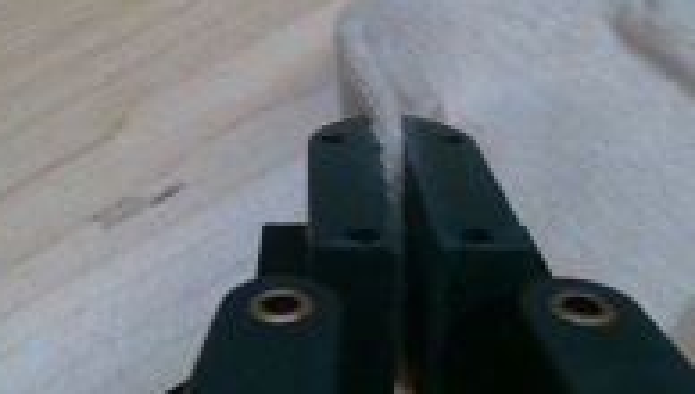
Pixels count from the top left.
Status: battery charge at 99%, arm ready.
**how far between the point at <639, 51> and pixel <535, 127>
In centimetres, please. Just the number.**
3.5

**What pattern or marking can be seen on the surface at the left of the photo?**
It has a wood grain pattern with a small dark streak and a greyish patch.

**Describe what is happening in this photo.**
A black two-jaw gripper is pinching a fold of pale greyish-beige fabric. The fabric spreads out to the right, over a light wooden surface. The picture is a little blurry.

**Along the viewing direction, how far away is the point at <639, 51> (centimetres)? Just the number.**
15.8

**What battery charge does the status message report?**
The battery charge is reported as 99%.

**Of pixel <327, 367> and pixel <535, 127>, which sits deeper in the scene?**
pixel <535, 127>

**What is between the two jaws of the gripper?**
A fold of pale fabric is between the jaws.

